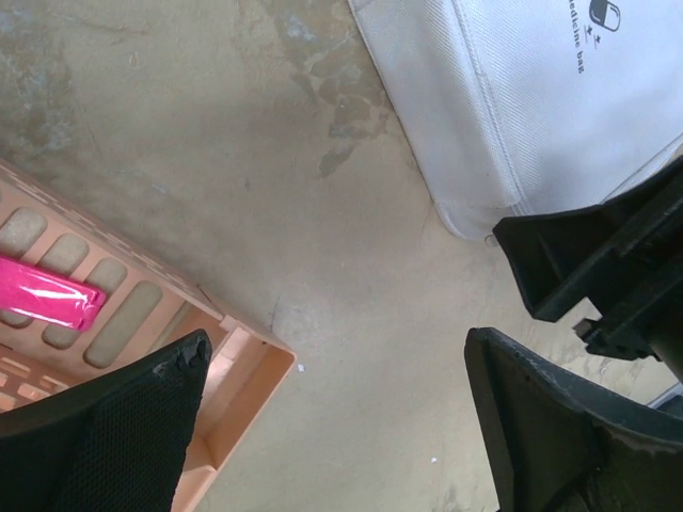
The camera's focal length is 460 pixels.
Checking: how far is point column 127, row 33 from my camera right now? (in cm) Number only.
27
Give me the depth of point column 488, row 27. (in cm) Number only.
26
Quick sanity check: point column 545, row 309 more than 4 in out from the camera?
Yes
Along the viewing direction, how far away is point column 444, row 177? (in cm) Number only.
33
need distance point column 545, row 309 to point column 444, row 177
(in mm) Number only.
141
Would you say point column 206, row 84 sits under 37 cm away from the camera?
Yes
